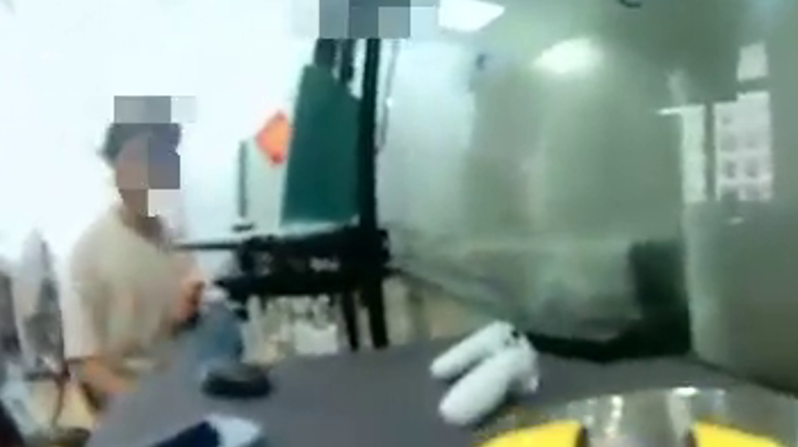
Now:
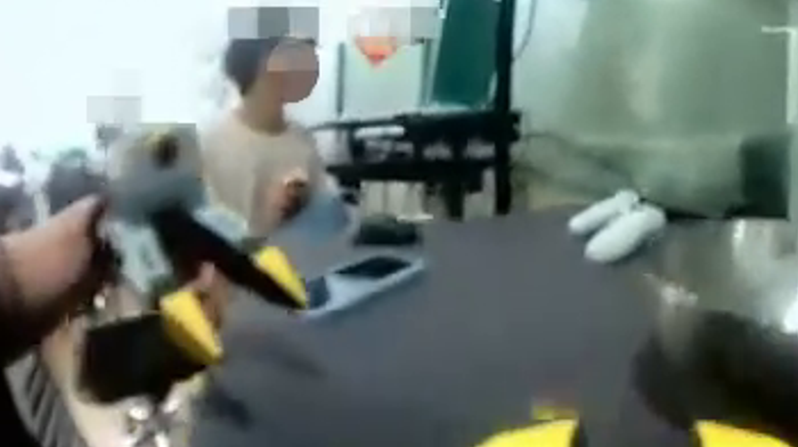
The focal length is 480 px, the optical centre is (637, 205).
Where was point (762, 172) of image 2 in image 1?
[655, 281]
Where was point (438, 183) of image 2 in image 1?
[334, 294]
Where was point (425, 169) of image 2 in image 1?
[319, 281]
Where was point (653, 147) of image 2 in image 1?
[544, 250]
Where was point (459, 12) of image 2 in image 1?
[315, 118]
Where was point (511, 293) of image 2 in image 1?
out of view
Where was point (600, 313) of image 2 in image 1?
out of view
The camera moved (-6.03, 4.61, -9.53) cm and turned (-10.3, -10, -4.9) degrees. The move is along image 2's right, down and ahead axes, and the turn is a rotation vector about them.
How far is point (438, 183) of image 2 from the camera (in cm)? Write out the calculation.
Match in image 1: (334, 294)
Lens distortion: too large to triangulate
Depth ≈ 177.2 cm
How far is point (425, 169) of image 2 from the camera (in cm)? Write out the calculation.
Match in image 1: (319, 281)
Lens distortion: too large to triangulate
Depth ≈ 167.2 cm
